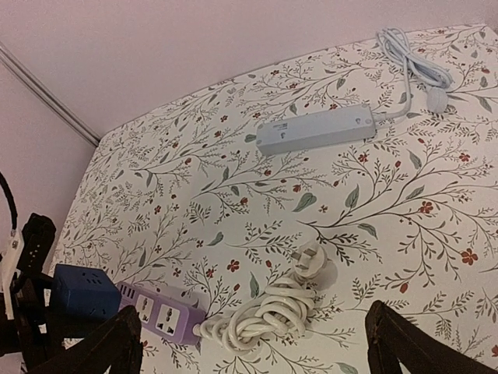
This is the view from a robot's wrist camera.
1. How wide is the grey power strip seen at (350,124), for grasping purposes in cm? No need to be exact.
5 cm.
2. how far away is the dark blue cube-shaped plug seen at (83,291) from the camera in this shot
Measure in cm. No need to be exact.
20 cm.
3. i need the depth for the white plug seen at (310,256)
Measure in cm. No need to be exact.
24 cm.
